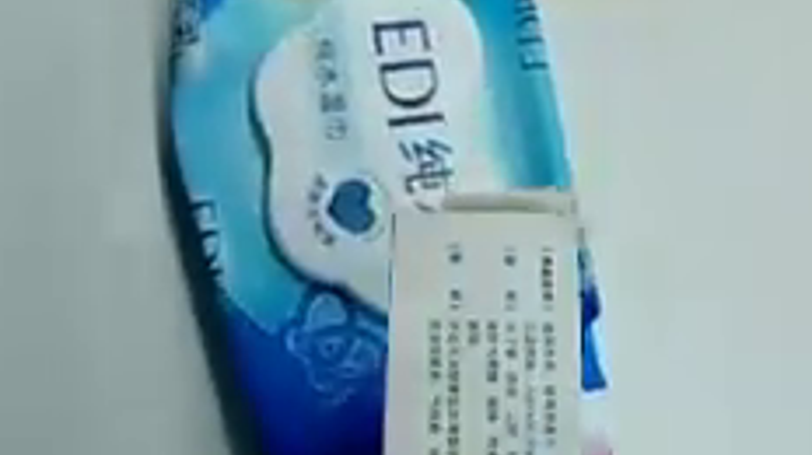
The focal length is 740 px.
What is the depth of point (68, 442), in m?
0.196
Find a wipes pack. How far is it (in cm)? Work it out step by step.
Position in the image: (362, 75)
Endpoints: (195, 224), (562, 150)
Size in the image = √((562 − 195)² + (224 − 150)²) = 374 px
Physical size ≈ 11.0 cm
Distance from the camera = focal length × physical size ÷ size in the image = 740 × 11.0 ÷ 374 = 21.8 cm
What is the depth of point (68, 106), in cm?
23.0
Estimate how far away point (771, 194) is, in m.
0.276
